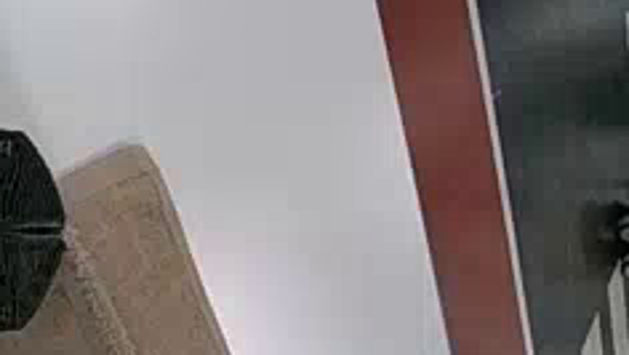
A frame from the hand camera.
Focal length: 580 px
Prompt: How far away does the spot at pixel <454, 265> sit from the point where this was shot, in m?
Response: Depth: 2.591 m.

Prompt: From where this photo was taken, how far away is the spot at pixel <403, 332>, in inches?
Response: Roughly 21.7 in.

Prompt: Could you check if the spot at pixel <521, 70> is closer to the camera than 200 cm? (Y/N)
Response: N

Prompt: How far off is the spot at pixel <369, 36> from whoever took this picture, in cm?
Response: Depth: 52.4 cm.

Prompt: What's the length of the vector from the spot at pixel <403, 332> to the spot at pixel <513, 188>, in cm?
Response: That's roughly 287.1 cm.

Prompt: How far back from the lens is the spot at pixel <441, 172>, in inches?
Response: 99.9 in.

